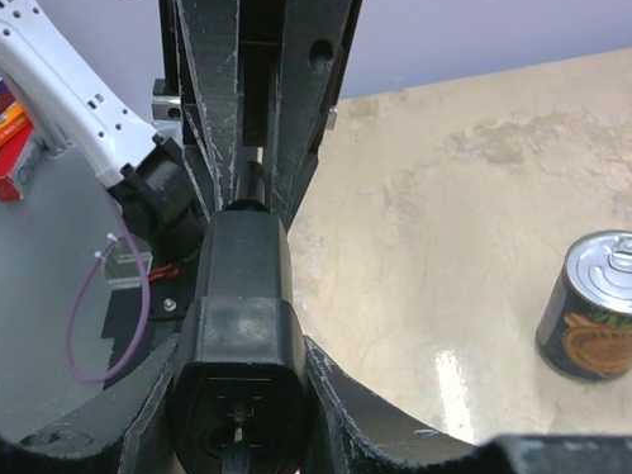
Looking through the camera, the black padlock near (243, 276) is about 4 inches away.
